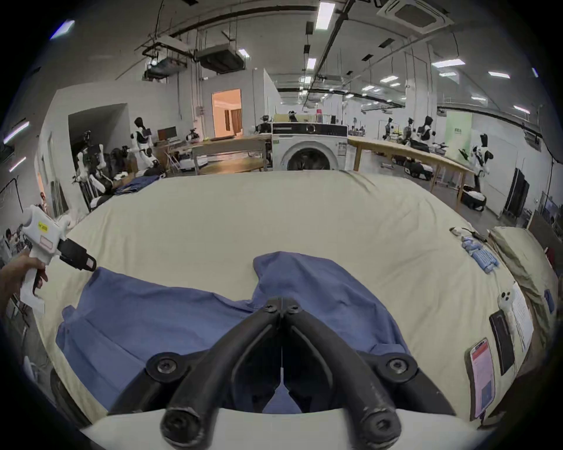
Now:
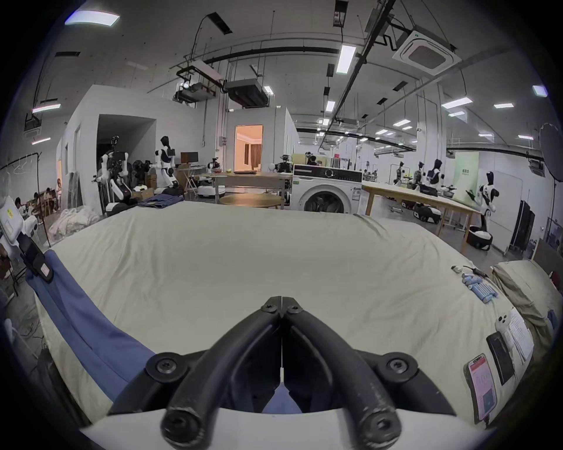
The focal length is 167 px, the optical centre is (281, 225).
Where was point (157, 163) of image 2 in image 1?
[134, 146]
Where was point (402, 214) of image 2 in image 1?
[393, 169]
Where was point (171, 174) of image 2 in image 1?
[149, 154]
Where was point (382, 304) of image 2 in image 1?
[374, 275]
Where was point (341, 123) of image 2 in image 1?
[324, 80]
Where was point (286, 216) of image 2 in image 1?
[266, 178]
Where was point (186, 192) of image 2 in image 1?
[168, 169]
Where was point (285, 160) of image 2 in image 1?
[265, 121]
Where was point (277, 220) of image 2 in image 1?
[256, 184]
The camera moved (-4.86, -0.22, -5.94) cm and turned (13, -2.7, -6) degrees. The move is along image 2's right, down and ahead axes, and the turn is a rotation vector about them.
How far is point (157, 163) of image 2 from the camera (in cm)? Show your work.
In image 1: (134, 146)
Lens distortion: too large to triangulate
Depth by eye ≈ 283.3 cm
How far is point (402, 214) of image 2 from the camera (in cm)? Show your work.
In image 1: (393, 169)
Lens distortion: too large to triangulate
Depth by eye ≈ 356.4 cm
